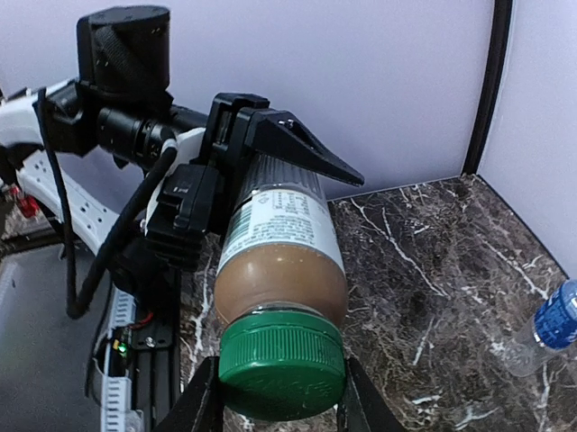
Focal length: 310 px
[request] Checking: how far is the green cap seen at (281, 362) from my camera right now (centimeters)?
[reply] About 8cm.
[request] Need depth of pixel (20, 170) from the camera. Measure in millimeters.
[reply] About 327mm.
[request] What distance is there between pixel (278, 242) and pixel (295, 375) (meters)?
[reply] About 0.05m.
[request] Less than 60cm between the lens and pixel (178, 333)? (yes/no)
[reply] Yes.
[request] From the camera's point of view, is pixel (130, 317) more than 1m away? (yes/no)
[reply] No.
